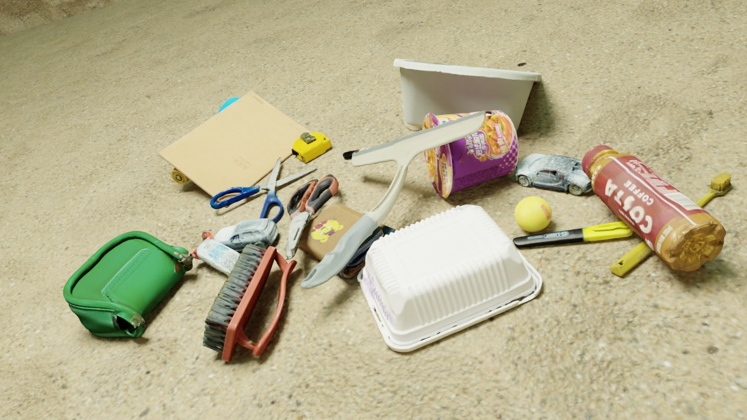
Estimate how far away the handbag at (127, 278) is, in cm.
66.6
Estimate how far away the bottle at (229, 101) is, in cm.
94.1
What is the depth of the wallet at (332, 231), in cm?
66.8
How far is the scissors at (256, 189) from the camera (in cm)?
80.8
